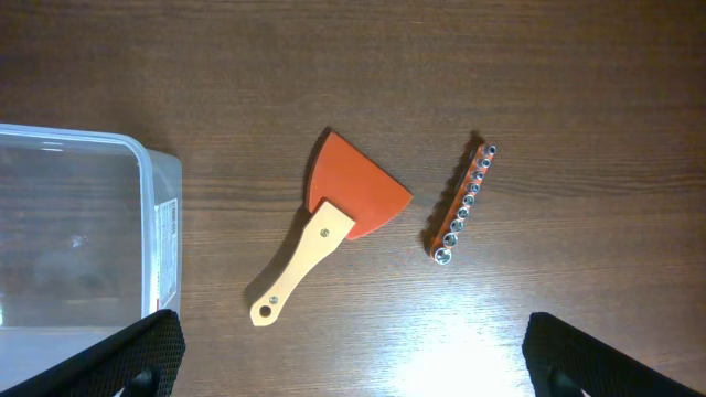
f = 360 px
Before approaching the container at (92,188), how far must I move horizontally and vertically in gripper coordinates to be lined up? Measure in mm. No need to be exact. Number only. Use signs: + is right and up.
[-224, -49]
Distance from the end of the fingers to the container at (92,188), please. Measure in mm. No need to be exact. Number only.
310
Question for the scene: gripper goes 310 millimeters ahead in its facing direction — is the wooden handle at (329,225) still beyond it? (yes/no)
No.
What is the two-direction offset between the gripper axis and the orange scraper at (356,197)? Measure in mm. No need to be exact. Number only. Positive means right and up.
[5, -65]
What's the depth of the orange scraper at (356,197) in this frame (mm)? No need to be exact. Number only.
327
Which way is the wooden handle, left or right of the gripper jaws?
left
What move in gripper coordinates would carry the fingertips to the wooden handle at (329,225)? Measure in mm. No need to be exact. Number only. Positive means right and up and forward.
[-19, -84, 208]
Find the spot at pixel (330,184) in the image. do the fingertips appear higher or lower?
Lower.
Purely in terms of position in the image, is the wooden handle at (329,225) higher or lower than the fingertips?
Higher.
